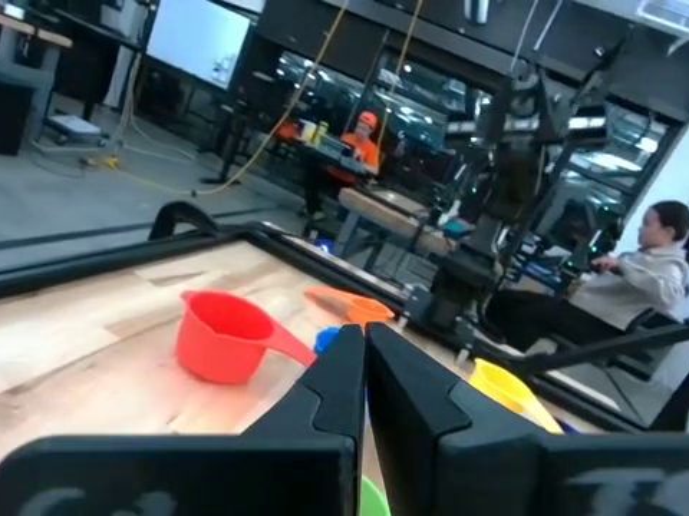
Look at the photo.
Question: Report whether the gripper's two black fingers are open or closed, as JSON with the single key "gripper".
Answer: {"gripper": "closed"}

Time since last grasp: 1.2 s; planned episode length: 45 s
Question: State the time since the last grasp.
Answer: The time since the last grasp is 1.2 s.

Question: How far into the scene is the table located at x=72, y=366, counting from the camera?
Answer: approximately 0.35 metres

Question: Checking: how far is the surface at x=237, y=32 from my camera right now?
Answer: approximately 3.72 metres

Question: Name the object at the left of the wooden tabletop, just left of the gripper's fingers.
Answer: A red measuring cup

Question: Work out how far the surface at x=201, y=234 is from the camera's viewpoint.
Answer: approximately 0.70 metres

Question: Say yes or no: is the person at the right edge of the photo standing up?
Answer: No, they're sitting.

